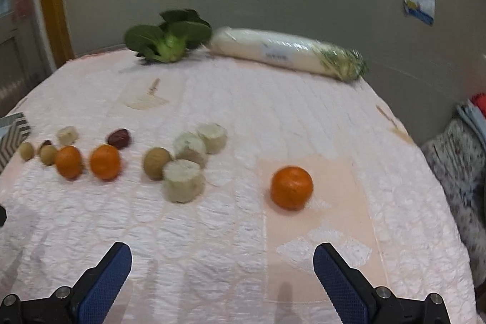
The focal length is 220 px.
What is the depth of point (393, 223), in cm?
15.5
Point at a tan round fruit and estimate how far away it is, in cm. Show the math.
Location: (156, 157)
Edges: (148, 176), (162, 148)
Size in the image = sqrt((162 - 148)**2 + (176 - 148)**2) = 31 px
Real size ~ 2.8 cm
Distance from the camera = focal length * real size / size in the image = 220 * 2.8 / 31 = 19.9 cm
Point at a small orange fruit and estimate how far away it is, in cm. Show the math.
Location: (291, 182)
Edges: (287, 209), (295, 166)
Size in the image = sqrt((295 - 287)**2 + (209 - 166)**2) = 44 px
Real size ~ 3.4 cm
Distance from the camera = focal length * real size / size in the image = 220 * 3.4 / 44 = 17.0 cm
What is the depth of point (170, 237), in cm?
15.7
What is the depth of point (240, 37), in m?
0.355
